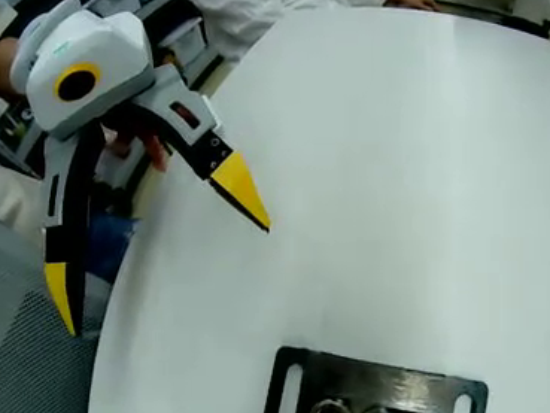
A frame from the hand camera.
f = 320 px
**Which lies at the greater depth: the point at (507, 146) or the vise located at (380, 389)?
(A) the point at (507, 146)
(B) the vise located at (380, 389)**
(A)

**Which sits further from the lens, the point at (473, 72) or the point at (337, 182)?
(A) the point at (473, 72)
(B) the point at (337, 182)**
(A)

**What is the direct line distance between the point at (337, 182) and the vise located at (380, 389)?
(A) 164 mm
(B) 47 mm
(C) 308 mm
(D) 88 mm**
(A)

